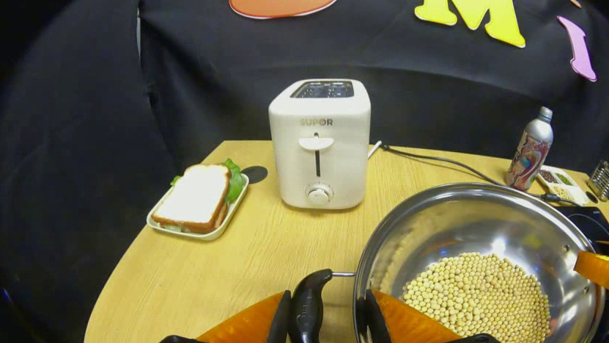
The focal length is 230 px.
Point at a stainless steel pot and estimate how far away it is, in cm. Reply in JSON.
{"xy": [462, 217], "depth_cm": 22.3}
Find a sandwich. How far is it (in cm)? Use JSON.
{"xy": [191, 210], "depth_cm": 25.8}
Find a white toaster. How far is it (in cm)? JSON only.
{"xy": [318, 112], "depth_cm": 22.7}
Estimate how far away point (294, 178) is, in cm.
27.8
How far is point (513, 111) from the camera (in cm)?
47.3
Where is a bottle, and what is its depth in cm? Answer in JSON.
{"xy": [530, 162], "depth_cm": 30.3}
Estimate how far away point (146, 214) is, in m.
0.469
